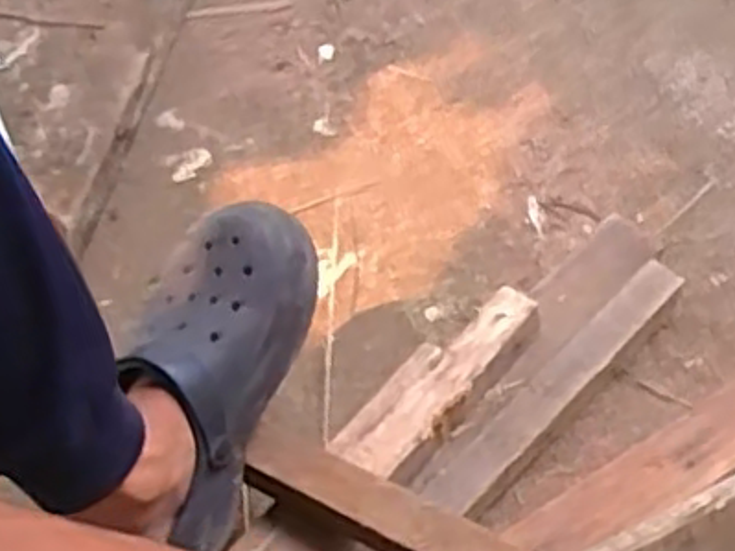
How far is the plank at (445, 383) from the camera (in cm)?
89.2
